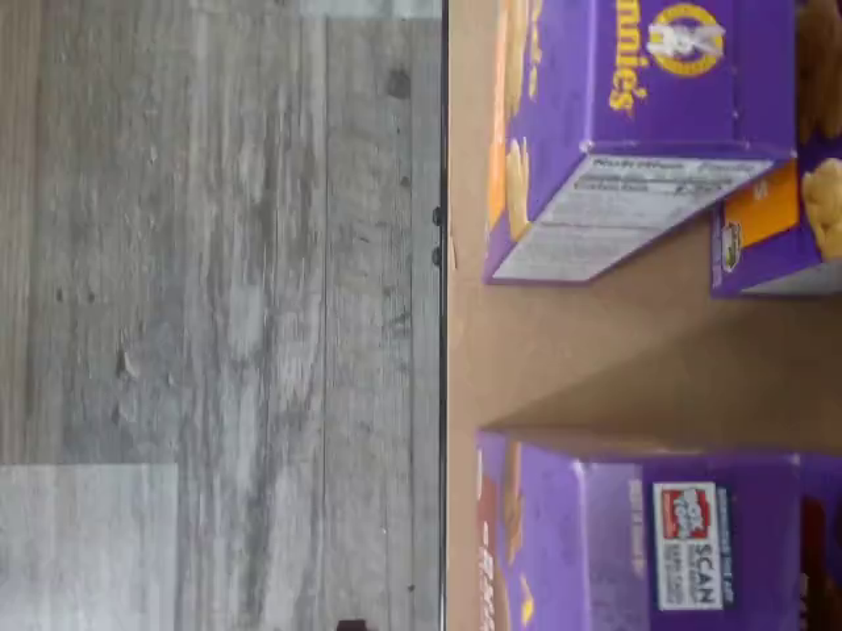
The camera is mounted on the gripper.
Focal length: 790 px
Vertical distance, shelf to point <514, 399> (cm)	0.0
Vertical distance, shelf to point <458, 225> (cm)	0.0
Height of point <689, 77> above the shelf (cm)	20.0
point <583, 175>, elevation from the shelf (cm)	18.0
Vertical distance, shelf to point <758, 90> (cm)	19.9
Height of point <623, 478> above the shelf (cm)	20.1
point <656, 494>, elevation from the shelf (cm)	20.2
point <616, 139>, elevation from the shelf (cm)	19.8
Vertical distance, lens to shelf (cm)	36.5
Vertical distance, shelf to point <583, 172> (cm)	18.2
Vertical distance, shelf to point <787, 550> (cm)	20.1
